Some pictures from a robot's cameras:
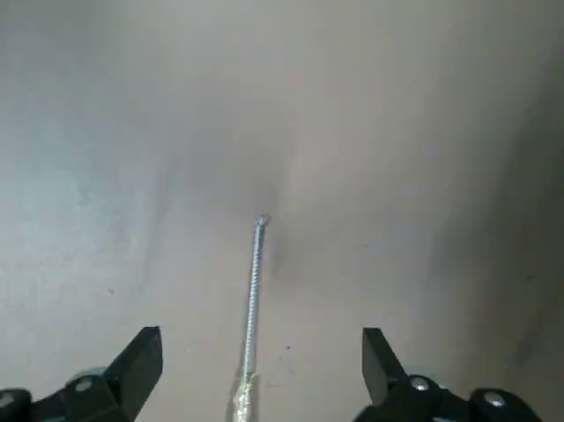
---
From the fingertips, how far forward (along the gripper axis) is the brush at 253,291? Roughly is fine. 5 cm
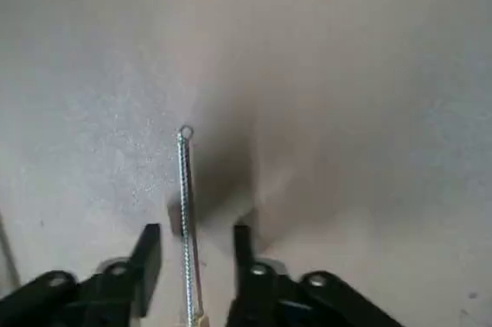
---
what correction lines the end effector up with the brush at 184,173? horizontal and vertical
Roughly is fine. left 1 cm and up 3 cm
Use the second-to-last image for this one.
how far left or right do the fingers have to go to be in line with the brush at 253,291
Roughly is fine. left 1 cm
